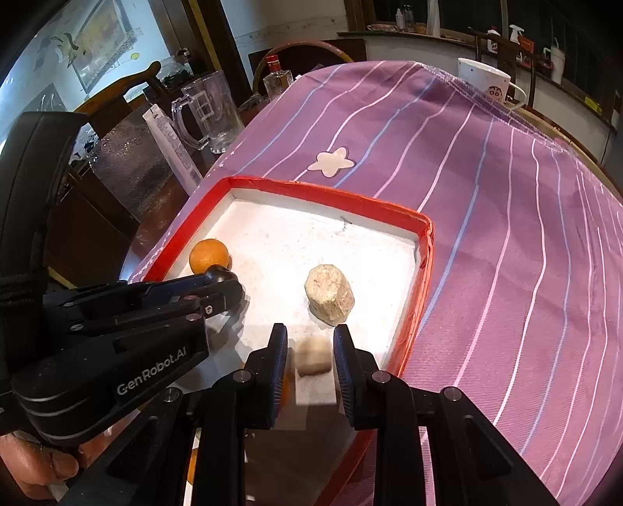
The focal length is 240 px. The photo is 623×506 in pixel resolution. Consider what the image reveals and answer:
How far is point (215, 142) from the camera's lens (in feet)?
1.258

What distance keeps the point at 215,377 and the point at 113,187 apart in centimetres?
52.4

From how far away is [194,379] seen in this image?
0.152m

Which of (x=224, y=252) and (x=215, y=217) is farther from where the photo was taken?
(x=215, y=217)

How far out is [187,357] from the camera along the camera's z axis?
0.078 m

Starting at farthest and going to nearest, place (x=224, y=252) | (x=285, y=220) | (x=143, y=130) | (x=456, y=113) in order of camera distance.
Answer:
(x=143, y=130) > (x=456, y=113) > (x=285, y=220) > (x=224, y=252)

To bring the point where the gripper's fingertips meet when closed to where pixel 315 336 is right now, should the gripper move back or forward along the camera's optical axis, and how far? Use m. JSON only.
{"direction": "forward", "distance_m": 0.025}

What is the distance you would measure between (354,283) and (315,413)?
3.64 inches

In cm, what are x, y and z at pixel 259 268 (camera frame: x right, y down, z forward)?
(-3.8, 0.0, 19.1)

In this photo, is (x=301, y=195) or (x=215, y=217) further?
(x=215, y=217)

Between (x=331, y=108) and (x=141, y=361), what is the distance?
33.4 centimetres

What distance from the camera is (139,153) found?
0.415 m

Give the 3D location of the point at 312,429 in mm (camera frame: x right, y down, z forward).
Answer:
(4, 98, 123)

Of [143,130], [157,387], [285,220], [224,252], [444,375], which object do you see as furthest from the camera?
[143,130]

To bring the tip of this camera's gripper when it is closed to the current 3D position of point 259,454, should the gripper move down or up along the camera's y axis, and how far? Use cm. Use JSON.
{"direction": "down", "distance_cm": 8.3}

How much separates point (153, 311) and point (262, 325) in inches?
3.46

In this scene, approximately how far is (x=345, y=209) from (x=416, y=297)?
0.093 metres

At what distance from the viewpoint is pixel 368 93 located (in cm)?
28.1

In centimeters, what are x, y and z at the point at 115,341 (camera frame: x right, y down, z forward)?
(-6.4, 2.4, 5.9)

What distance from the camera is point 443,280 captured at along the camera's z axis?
0.155 metres

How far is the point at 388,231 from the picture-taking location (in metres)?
0.181

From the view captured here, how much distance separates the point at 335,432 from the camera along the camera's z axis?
0.120m

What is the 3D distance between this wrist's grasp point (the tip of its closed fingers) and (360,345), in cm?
3.9

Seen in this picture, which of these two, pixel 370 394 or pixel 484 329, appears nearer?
pixel 370 394

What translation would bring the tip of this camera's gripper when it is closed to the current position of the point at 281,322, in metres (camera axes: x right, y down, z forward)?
(-0.019, 0.001, 0.035)

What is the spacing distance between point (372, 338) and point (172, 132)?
32.5 centimetres

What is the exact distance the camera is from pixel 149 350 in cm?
6.2
